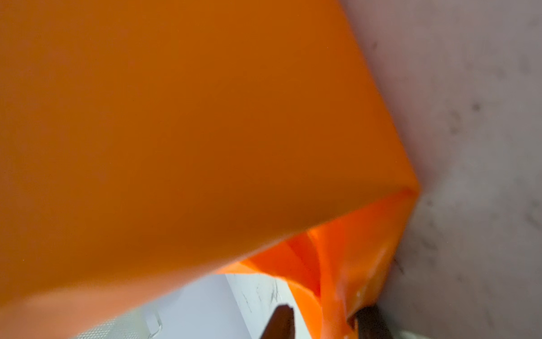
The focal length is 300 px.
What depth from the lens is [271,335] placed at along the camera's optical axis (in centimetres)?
8.2

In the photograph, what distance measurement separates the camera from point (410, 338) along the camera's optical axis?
8.0cm

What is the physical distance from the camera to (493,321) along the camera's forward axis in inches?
2.05

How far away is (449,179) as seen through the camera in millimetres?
49

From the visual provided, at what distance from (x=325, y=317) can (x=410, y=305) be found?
0.095 ft

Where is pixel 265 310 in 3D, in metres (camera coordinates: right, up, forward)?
(-0.002, -0.126, 0.310)

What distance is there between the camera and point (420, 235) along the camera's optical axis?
0.203 ft

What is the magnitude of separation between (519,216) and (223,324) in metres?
0.654

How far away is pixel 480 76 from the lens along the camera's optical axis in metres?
0.037

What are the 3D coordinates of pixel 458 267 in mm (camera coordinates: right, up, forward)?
(36, -18, 55)

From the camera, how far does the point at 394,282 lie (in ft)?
0.256

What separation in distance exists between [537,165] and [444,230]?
2.3 cm

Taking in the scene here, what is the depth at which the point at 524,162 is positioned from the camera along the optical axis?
3.6cm

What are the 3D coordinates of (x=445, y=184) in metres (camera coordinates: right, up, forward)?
(0.031, -0.003, 0.051)

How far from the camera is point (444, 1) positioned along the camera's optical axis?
1.51 inches

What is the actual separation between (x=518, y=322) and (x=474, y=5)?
0.049 m

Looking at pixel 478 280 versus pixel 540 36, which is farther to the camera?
pixel 478 280

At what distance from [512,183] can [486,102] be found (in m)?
0.012
